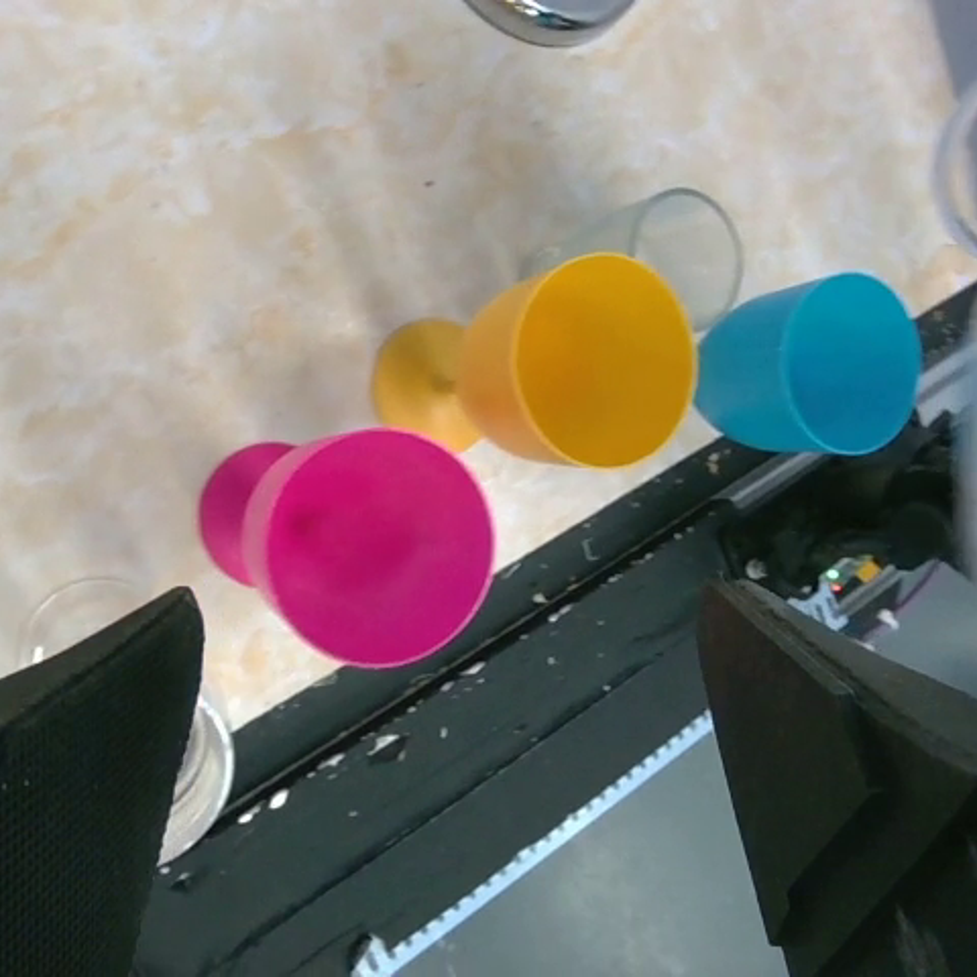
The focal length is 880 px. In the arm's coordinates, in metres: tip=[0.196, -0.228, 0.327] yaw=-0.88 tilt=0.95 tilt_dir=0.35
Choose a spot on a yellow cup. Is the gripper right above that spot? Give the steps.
Yellow cup: at (564, 371)
Spot straight below the gripper: (265, 549)
Offset right in the picture ≈ 0.136 m
Offset up in the picture ≈ 0.072 m
Picture right, in the arm's axes = (cos(yaw), sin(yaw)) = (cos(-0.88), sin(-0.88)) = (0.637, -0.771)
Picture up, in the arm's axes = (-sin(yaw), cos(yaw)) = (0.771, 0.637)
Move = offset right × picture right + offset up × picture up = 0.136 × (0.637, -0.771) + 0.072 × (0.771, 0.637) = (0.142, -0.059) m
Goal = tip + move = (0.196, -0.228) + (0.142, -0.059) = (0.338, -0.287) m
Distance to move = √(0.142² + (-0.059)²) = 0.154 m
Lined up (within 0.02 m)? 0.154 ≥ 0.02, so no
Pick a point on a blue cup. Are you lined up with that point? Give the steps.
Blue cup: at (811, 357)
Spot straight below the gripper: (265, 549)
Offset right in the picture ≈ 0.272 m
Offset up in the picture ≈ 0.087 m
Picture right, in the arm's axes = (cos(yaw), sin(yaw)) = (cos(-0.88), sin(-0.88)) = (0.637, -0.771)
Picture up, in the arm's axes = (-sin(yaw), cos(yaw)) = (0.771, 0.637)
Move = offset right × picture right + offset up × picture up = 0.272 × (0.637, -0.771) + 0.087 × (0.771, 0.637) = (0.240, -0.154) m
Goal = tip + move = (0.196, -0.228) + (0.240, -0.154) = (0.436, -0.382) m
Distance to move = √(0.240² + (-0.154)²) = 0.285 m
Lined up (within 0.02 m)? 0.285 ≥ 0.02, so no
